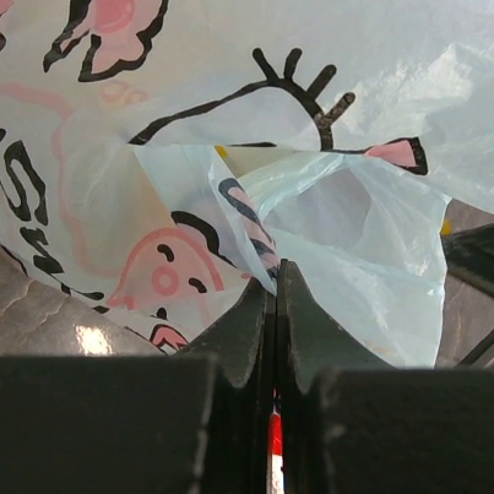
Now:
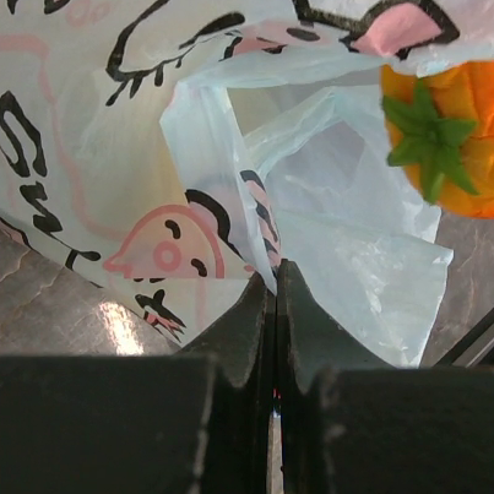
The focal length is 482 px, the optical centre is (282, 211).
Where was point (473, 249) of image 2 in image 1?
[461, 286]
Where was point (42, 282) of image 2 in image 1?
[48, 309]
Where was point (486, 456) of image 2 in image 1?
on the gripper
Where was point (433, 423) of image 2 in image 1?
on the gripper
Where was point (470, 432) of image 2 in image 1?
on the gripper
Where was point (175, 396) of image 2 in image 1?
on the gripper
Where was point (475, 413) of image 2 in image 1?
on the gripper
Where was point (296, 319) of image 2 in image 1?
on the gripper
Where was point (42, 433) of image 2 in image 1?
on the gripper
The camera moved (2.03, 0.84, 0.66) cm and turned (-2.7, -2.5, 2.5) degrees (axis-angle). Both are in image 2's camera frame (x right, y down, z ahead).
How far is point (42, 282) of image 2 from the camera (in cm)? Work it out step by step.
Same point in image 1: (48, 309)
Lens distortion: small
With the camera's turn undone = (48, 309) rotated by (2.7, 2.5, -2.5) degrees = (79, 293)
Disparity in x = 79 − 42 = 37 px
Pixels from centre = 79 − 282 = -203 px
Depth = (focal length × move right − pixels from centre × move ahead) / disparity = (482 × 2.03 − (-203) × 0.66) / 37 = (978.46 − (-133.98)) / 37 = 1112.44 / 37 = 30.1 cm
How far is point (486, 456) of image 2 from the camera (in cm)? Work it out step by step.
Same point in image 1: it moves with the camera, so can't triangulate
Depth by eye ≈ 3.0 cm
